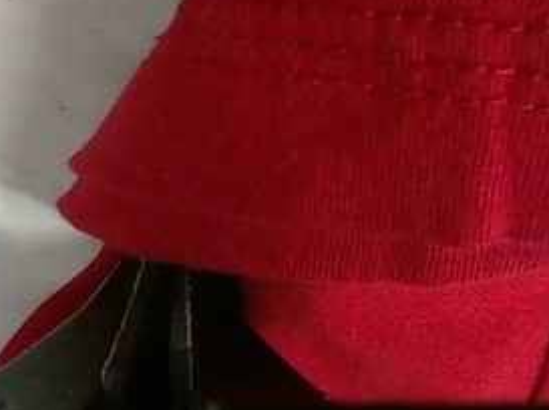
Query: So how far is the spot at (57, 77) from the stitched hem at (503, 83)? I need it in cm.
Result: Approximately 7 centimetres
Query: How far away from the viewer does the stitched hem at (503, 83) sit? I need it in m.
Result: Approximately 0.09 metres
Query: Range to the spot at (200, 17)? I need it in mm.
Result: Approximately 94 millimetres
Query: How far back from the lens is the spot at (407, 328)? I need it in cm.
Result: Approximately 14 centimetres
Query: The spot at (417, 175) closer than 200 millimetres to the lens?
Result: Yes
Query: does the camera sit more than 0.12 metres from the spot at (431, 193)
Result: No
